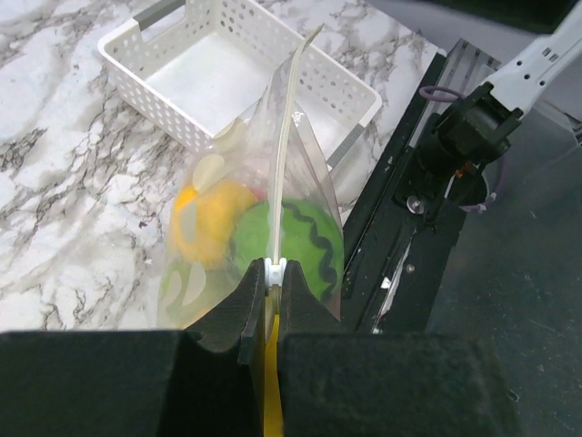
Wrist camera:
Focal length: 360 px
The camera sees the surface at (341, 47) at a depth of 0.612 m.
The z-distance from the camera to the surface at (372, 227) is 0.496 m.
Seen from the camera, the surface at (448, 299) lies at a depth of 0.481 m.
By my estimate, the surface at (115, 185) is 0.427 m from the camera.
